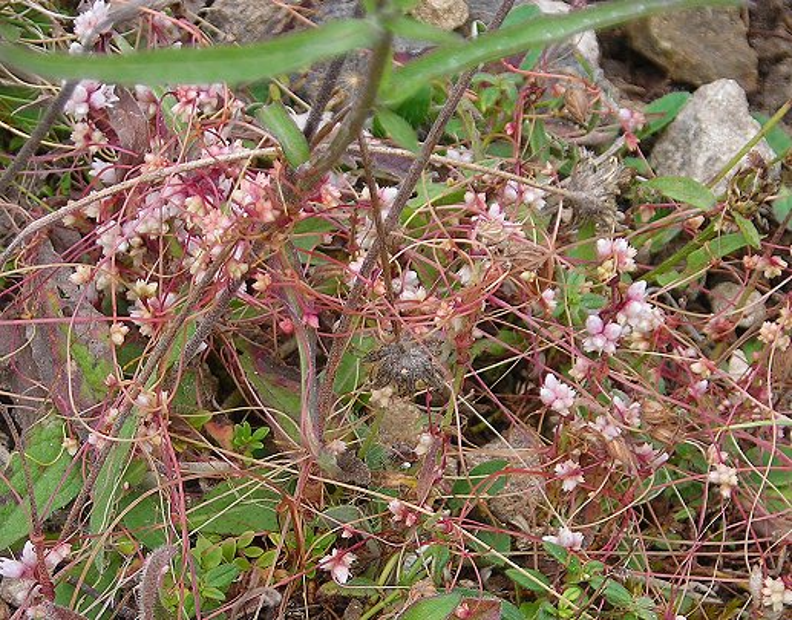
Please tell me whether the stone @ (x=697, y=46) or the pink flower @ (x=89, y=98) is farther from the camera. -> stone
Could you tell me the width of the white rock @ (x=708, y=135)? Give it in metres. Leave out the unit. -> 0.027
Which is closer: the white rock @ (x=708, y=135), the green leaf @ (x=111, y=486)? -> green leaf
How long is the stone @ (x=697, y=46), measured along its longest visible side? Give it in metres. Leave out the unit. -> 0.034
Please estimate the real-world length of the pink flower @ (x=89, y=98), taking its longest visible dimension. Give it in metres. Leave out the unit. -> 0.011
